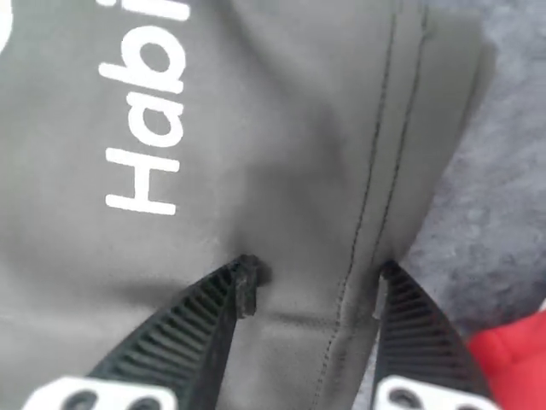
What is the distance between the camera and the spot at (135,149)? -> 117 mm.
please estimate depth for the spot at (223,84) -> 109 mm.
what is distance of the spot at (436,190) to the camera -> 116 mm.
Find the distance between the spot at (270,101) and the camera. -> 110 mm.
